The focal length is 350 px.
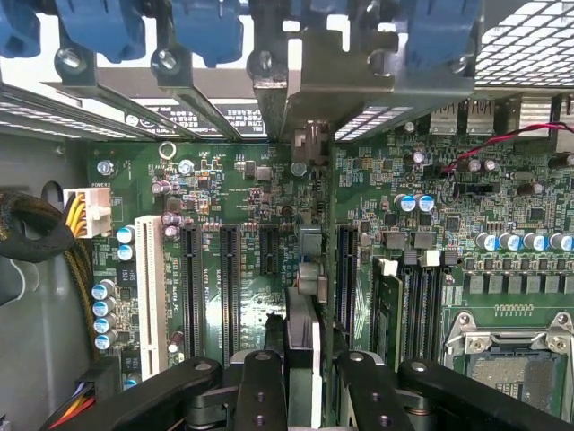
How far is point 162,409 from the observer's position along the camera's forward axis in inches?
3.26

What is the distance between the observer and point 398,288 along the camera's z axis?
0.162 m

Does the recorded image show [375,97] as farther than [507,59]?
No

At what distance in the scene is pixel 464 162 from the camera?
0.179m

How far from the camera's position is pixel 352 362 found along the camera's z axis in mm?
103

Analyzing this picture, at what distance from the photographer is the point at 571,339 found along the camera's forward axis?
0.640 ft

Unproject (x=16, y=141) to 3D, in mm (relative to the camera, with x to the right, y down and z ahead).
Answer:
(-110, -32, 143)

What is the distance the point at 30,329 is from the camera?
15.2 centimetres

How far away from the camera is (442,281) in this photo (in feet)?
0.618

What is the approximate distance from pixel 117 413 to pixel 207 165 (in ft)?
0.420

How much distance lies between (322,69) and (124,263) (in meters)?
0.154

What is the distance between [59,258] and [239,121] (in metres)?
0.113

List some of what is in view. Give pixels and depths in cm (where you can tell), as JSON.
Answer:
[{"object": "gpu", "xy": [303, 314]}, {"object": "CPU socket", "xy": [511, 359], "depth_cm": 19.6}, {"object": "green motherboard", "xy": [223, 179], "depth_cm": 18.4}]

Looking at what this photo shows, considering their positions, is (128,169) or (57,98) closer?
(57,98)

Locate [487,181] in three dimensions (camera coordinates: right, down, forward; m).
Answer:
(0.107, -0.020, 0.186)

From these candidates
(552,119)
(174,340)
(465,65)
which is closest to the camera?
(465,65)

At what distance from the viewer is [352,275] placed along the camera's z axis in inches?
7.23
